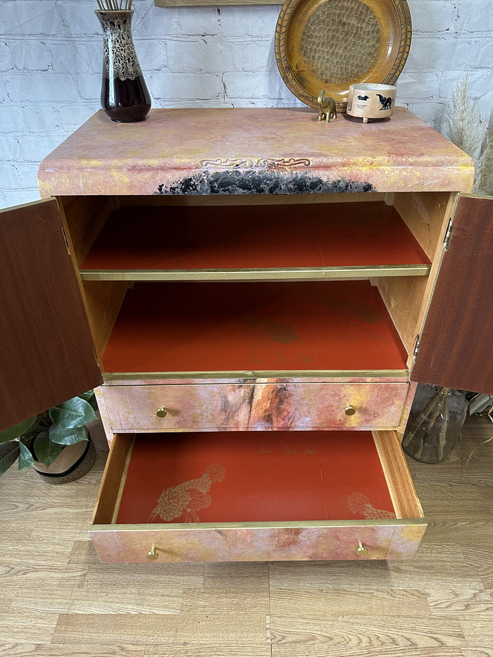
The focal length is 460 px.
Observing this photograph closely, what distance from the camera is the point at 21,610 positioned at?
127 centimetres

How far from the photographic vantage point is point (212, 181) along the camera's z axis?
3.17 ft

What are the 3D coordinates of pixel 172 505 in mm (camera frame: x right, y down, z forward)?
(-206, 493, 1291)

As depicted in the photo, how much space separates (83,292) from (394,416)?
0.88 meters

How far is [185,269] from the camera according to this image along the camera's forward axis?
1079 mm

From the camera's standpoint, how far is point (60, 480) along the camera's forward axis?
1579mm

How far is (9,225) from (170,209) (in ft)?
1.90

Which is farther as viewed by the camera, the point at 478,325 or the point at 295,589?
the point at 295,589

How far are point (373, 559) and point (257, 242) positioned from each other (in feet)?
2.95

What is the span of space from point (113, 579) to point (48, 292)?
0.87 meters

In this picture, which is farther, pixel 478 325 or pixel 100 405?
pixel 100 405

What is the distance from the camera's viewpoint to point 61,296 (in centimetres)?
102

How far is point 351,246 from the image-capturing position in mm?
1176

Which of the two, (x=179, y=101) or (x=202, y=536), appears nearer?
(x=202, y=536)

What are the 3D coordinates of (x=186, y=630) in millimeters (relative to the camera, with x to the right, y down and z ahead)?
(-157, 795, 1224)

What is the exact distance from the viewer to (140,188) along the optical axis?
0.97 m

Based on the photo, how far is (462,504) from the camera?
1.52 m

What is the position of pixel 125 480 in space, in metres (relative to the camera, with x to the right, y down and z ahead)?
(-0.36, 0.45, 1.36)

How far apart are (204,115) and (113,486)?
103cm

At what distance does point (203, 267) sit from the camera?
1.09 m

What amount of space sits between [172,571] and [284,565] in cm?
33
